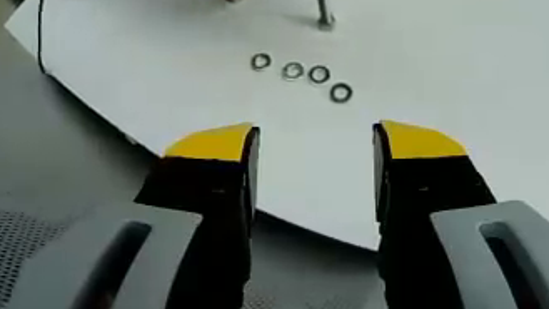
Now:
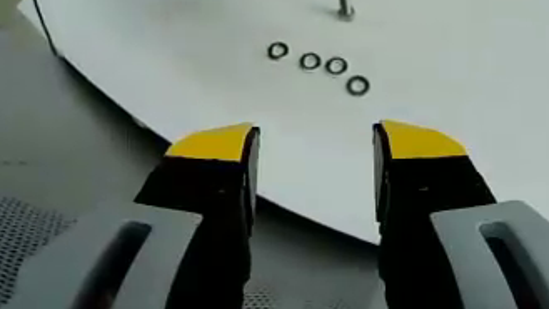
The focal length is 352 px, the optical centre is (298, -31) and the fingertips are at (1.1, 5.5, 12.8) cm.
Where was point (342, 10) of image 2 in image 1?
[323, 20]
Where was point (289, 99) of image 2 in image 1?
[273, 108]
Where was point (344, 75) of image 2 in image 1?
[327, 84]
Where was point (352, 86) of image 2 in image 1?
[335, 94]
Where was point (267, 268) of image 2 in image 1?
[260, 275]
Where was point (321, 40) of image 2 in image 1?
[303, 50]
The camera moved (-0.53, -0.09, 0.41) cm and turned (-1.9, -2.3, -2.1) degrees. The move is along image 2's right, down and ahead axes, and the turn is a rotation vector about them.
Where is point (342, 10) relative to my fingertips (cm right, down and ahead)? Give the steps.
In image 1: (323, 20)
Lens distortion: small
Without the rotation = (323, 20) rotated by (1.9, 2.3, 2.1) degrees = (335, 9)
Parallax in x = 335 - 342 = -7 px, too small to triangulate
Estimated depth ≈ 32.8 cm
Right of the camera = (x - centre x) * depth / focal length = (342 - 298) * 32.8 / 352 = 4.1 cm
Down from the camera = (y - centre y) * depth / focal length = (10 - (-31)) * 32.8 / 352 = 3.8 cm
From the fingertips = (right, down, depth) - fingertips = (4.1, 3.8, 32.8) - (1.1, 5.5, 12.8) = (3.0, -1.7, 20.0) cm
Between the fingers? no
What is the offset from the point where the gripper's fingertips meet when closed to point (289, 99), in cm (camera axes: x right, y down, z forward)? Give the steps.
In image 1: (273, 108)
Lens distortion: small
Without the rotation = (273, 108) rotated by (1.9, 2.3, 2.1) degrees = (283, 94)
Parallax in x = 283 - 289 = -6 px, too small to triangulate
Estimated depth ≈ 27.8 cm
Right of the camera ≈ -0.8 cm
Down from the camera ≈ 10.8 cm
From the fingertips = (right, down, depth) - fingertips = (-0.8, 10.8, 27.8) - (1.1, 5.5, 12.8) = (-1.9, 5.3, 15.0) cm
Between the fingers? no
